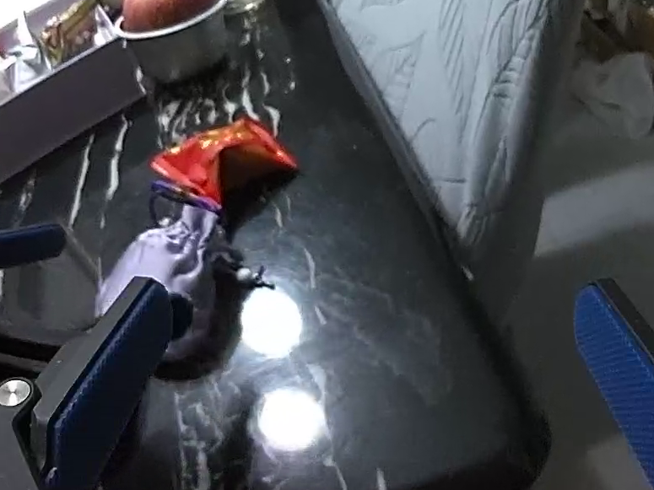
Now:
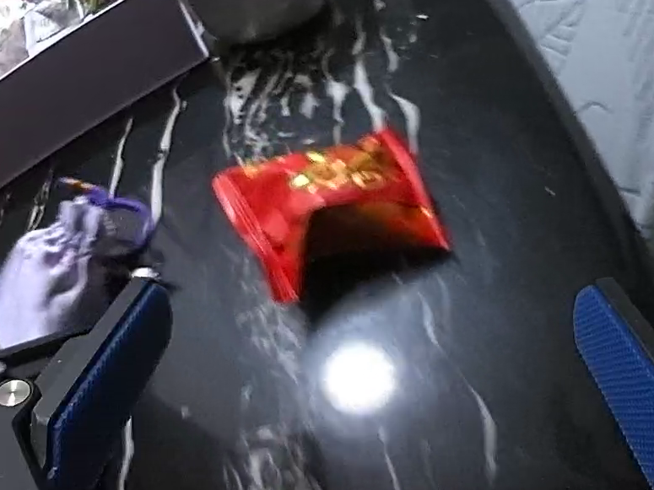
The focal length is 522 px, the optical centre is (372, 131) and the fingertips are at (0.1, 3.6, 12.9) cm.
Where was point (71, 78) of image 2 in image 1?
[48, 109]
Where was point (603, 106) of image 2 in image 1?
[434, 121]
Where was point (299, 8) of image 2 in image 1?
[207, 59]
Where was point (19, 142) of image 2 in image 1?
[7, 155]
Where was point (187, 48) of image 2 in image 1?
[131, 87]
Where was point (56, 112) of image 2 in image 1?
[38, 131]
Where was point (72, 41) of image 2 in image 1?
[50, 82]
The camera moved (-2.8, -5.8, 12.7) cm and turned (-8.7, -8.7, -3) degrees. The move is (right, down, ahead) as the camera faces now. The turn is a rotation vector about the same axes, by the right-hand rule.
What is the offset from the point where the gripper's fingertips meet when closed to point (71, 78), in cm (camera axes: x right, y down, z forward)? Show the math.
In image 1: (48, 109)
Lens distortion: too large to triangulate
Depth ≈ 25.1 cm
Right of the camera ≈ -16.6 cm
Down from the camera ≈ -2.9 cm
Offset = (right, down, depth) − fingertips = (-16.6, -2.9, 25.1) − (0.1, 3.6, 12.9) = (-16.7, -6.5, 12.2) cm
Would the fingertips close on that exact spot? no
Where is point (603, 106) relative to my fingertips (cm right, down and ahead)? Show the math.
In image 1: (434, 121)
Lens distortion: too large to triangulate
Depth ≈ 33.7 cm
Right of the camera ≈ 16.1 cm
Down from the camera ≈ -1.7 cm
Offset = (right, down, depth) − fingertips = (16.1, -1.7, 33.7) − (0.1, 3.6, 12.9) = (16.0, -5.3, 20.8) cm
Would the fingertips close on that exact spot? no
